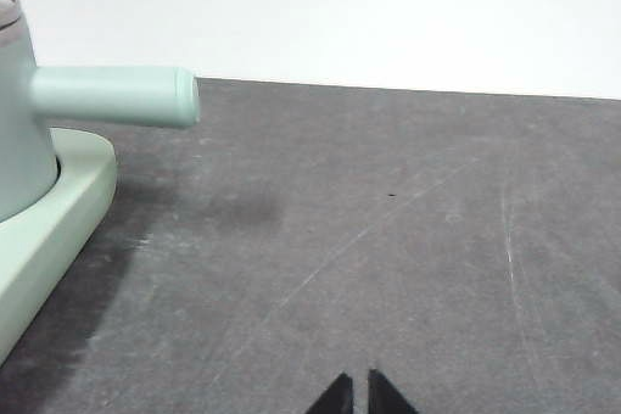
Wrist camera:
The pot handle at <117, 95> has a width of 2.8 centimeters.
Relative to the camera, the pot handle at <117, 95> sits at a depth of 27.9 centimeters.
